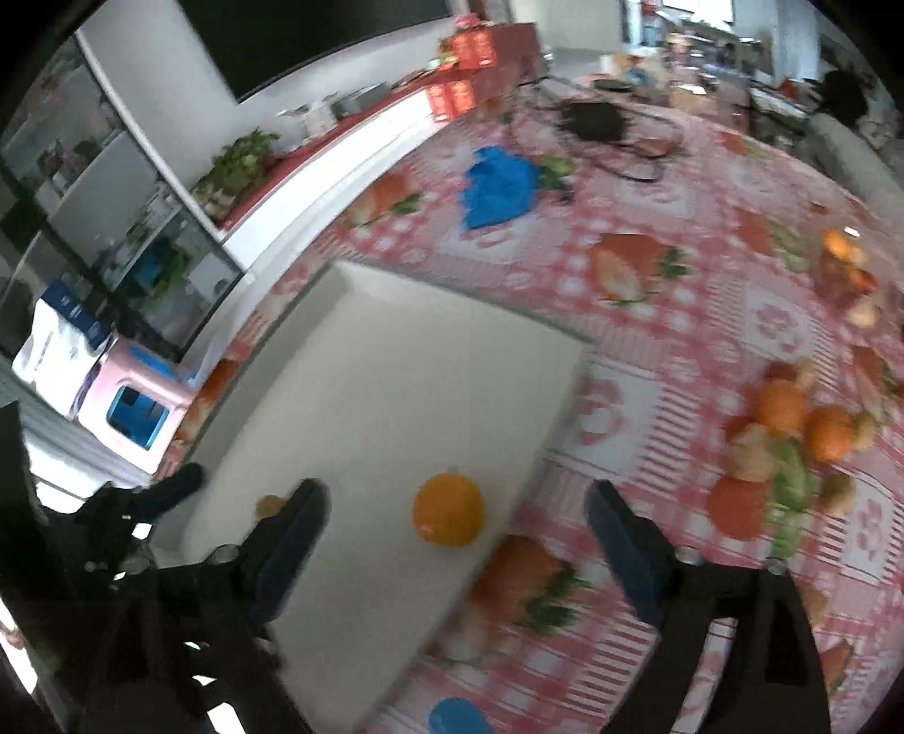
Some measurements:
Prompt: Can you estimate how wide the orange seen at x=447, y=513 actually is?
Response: The width across the orange seen at x=447, y=513 works out to 0.032 m.

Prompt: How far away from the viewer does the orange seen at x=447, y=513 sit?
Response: The orange seen at x=447, y=513 sits 0.147 m from the camera.

